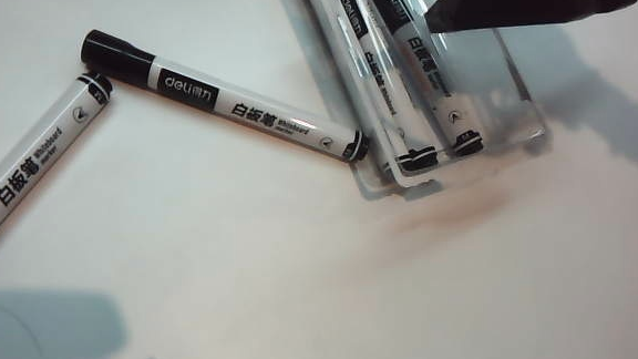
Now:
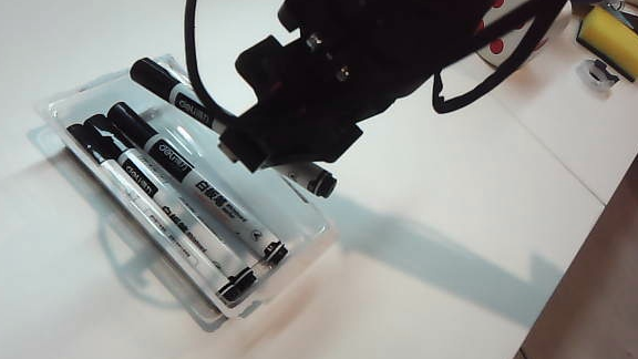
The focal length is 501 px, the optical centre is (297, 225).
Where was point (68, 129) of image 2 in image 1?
out of view
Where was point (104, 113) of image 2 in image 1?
out of view
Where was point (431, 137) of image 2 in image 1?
out of view
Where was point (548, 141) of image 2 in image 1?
out of view
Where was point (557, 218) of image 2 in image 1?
out of view
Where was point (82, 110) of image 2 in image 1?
out of view
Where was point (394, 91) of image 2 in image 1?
moved
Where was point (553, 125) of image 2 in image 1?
out of view
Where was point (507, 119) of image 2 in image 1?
out of view
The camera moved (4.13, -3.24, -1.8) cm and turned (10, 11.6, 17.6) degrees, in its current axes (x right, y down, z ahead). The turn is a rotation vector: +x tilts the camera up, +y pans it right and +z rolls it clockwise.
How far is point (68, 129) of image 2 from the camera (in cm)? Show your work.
In image 1: out of view, so can't triangulate
Depth by eye ≈ 30.2 cm
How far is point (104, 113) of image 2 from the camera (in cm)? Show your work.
In image 1: out of view, so can't triangulate
Depth by eye ≈ 32.4 cm
